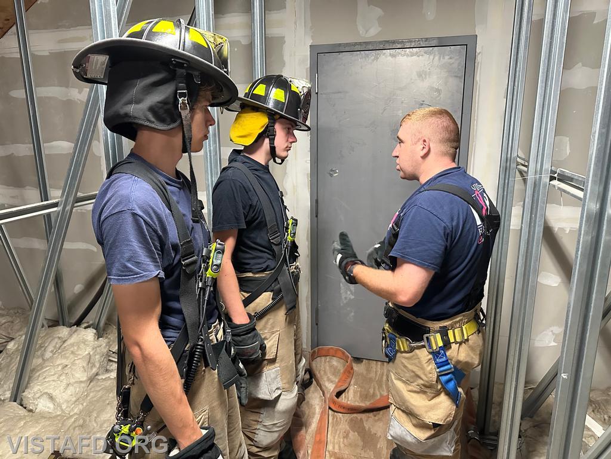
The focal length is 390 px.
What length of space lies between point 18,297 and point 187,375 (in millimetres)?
2733

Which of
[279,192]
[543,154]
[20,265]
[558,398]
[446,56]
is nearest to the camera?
[558,398]

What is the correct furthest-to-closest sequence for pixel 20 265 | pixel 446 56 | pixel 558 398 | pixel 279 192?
pixel 20 265, pixel 446 56, pixel 279 192, pixel 558 398

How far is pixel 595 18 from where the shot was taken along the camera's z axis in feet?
6.25

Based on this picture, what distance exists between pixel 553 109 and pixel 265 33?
1.76 metres

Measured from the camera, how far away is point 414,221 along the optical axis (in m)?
1.29

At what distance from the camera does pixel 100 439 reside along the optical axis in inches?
73.1

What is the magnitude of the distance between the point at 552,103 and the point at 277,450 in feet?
5.78

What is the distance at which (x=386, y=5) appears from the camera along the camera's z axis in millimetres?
2209

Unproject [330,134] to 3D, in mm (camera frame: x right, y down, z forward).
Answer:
(156, -585, 2426)

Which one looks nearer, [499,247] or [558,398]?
[558,398]

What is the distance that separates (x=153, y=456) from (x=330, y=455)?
1230 millimetres

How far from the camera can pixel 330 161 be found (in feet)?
8.11

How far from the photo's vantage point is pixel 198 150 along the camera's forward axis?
108 centimetres

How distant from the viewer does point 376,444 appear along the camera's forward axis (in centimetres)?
205

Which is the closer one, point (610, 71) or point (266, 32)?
point (610, 71)

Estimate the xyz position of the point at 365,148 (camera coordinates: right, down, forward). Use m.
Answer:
(0.36, -0.49, 2.40)

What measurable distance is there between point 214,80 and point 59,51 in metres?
2.19

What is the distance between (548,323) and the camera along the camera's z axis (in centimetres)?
236

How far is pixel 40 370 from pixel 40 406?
257 millimetres

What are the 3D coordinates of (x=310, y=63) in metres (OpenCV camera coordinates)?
(0.03, -0.99, 2.37)

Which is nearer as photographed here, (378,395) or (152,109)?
(152,109)

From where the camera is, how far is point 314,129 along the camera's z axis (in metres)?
2.44
